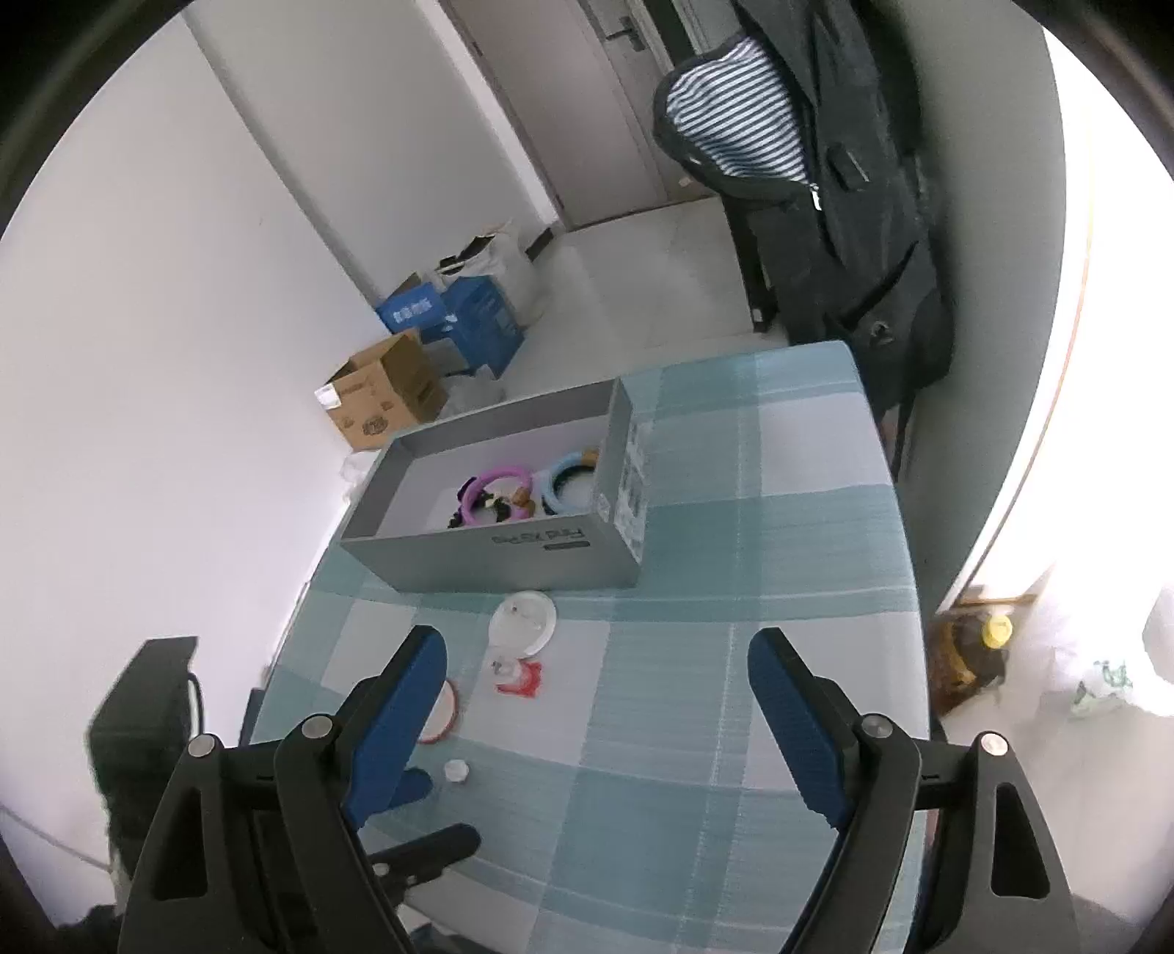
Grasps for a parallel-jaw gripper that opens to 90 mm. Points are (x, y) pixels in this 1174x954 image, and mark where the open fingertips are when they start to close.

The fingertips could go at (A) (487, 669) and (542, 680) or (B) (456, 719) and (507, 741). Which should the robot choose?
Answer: A

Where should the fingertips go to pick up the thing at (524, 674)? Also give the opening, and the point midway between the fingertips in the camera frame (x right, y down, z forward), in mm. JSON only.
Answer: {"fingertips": [[511, 712], [516, 645]], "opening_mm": 37, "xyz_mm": [-44, 86, 217]}

